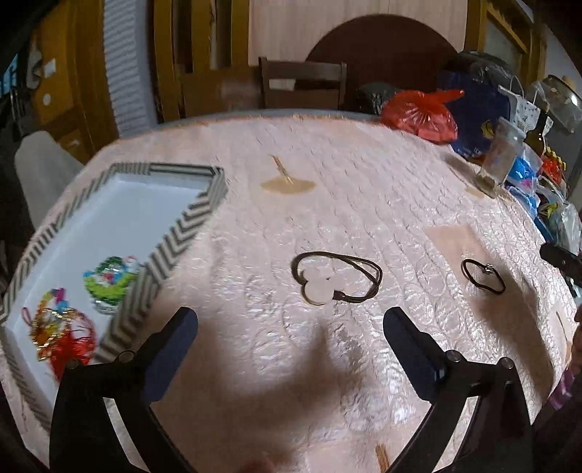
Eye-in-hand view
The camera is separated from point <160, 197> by 257 mm.
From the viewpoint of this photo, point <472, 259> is 211 mm away.
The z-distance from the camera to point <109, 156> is 375 mm.
